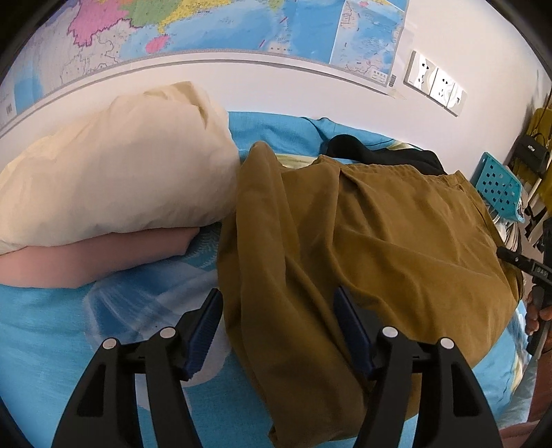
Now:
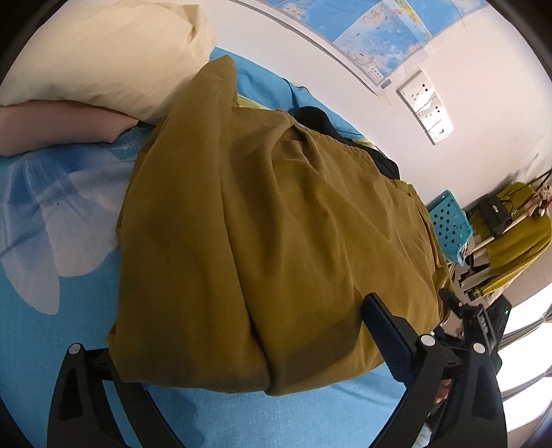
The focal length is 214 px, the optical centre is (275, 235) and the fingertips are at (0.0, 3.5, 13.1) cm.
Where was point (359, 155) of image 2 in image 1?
[406, 173]
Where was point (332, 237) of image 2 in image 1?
[413, 296]
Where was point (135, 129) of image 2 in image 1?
[198, 232]
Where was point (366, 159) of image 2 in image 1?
[413, 174]
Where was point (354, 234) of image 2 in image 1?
[431, 279]
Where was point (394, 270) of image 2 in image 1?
[469, 293]
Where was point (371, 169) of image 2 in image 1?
[421, 184]
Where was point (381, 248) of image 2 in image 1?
[453, 280]
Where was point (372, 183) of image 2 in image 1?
[426, 200]
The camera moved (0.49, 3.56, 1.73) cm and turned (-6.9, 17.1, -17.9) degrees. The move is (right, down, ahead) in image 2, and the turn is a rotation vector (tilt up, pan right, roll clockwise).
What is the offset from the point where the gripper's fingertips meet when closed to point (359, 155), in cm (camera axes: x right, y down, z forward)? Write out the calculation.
In image 1: (406, 173)
Lens distortion: too large to triangulate
Depth ≈ 23.1 cm
Right of the camera ≈ 10.1 cm
Down from the camera ≈ -9.6 cm
From the fingertips = (right, down, depth) - fingertips = (10.1, -9.6, 23.1) - (0.0, 3.5, 13.1) = (10.1, -13.1, 10.0) cm
Between the fingers? no
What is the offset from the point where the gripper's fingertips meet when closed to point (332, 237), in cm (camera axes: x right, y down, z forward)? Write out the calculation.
In image 1: (413, 296)
Lens distortion: too large to triangulate
Depth ≈ 11.2 cm
Right of the camera = (x - centre x) * depth / focal length = (332 - 275) * 11.2 / 214 = 3.0 cm
Down from the camera = (y - centre y) * depth / focal length = (237 - 235) * 11.2 / 214 = 0.1 cm
From the fingertips = (right, down, depth) - fingertips = (3.0, 0.1, 11.2) - (0.0, 3.5, 13.1) = (3.0, -3.4, -1.9) cm
Between the fingers? no
